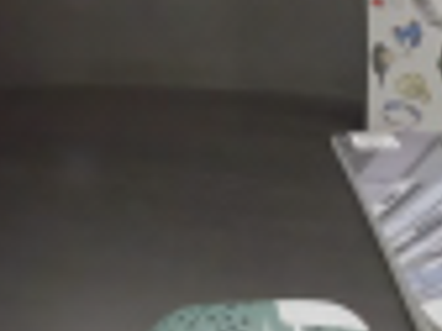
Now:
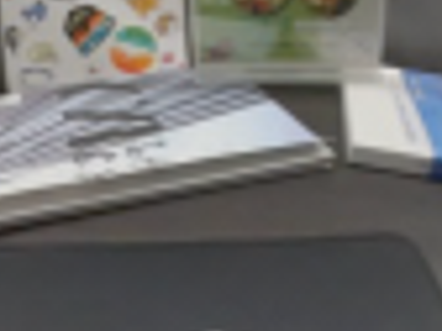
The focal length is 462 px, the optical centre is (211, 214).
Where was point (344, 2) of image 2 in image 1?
out of view
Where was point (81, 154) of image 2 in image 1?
out of view
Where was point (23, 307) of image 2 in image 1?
out of view
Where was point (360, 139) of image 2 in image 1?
out of view
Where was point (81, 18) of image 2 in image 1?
out of view
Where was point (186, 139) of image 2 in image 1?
out of view
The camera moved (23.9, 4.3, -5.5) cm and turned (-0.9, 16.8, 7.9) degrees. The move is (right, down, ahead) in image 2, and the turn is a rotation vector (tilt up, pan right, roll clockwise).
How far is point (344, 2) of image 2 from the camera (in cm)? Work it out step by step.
Same point in image 1: out of view, so can't triangulate
Depth by eye ~ 43.9 cm
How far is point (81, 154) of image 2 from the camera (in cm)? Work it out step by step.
Same point in image 1: out of view, so can't triangulate
Depth by eye ~ 35.8 cm
